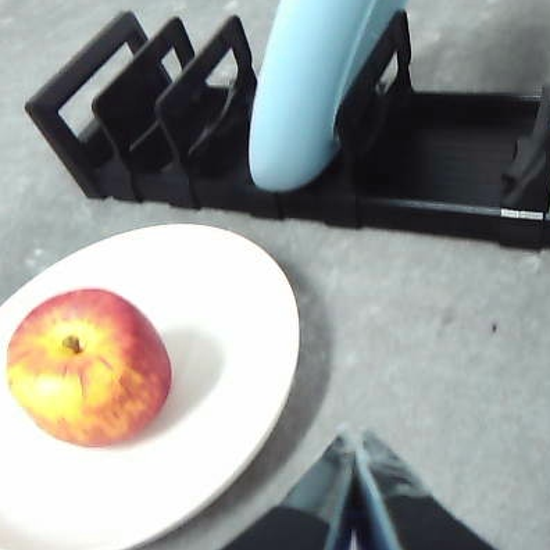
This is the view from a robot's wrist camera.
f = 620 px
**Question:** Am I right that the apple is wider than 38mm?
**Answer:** yes

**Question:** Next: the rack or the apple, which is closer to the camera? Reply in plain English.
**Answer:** It's the apple.

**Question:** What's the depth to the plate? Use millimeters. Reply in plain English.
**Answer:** The camera is 361mm from the plate.

